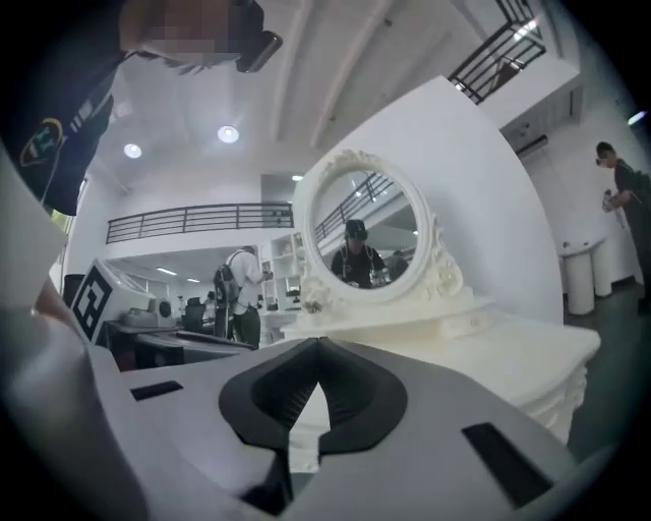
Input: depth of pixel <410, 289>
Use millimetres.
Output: 560
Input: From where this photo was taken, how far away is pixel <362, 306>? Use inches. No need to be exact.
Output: 25
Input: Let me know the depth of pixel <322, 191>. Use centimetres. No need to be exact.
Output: 75
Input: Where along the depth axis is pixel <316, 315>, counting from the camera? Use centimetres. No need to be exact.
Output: 62
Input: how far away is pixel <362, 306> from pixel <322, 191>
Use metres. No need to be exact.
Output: 0.59
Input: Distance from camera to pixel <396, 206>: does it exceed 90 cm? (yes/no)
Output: no
